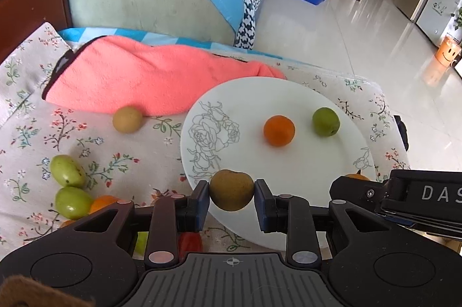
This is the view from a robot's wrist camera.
Q: Which way, right or left in the camera view, would the orange at (278, 130) need to slide to close the horizontal gap with the green fruit at (66, 170)?
A: Left
Q: Is it correct to say that the brownish fruit at (230, 188) sits farther from the camera than the orange at (278, 130)?
A: No
Q: Would the orange at (278, 130) need a longer hook than the brownish fruit at (230, 188) to pull it in to the camera?
A: Yes
Q: If this image loads line by line from the top down, which of the brownish fruit at (230, 188) or the orange at (278, 130) appears on screen first?
A: The orange
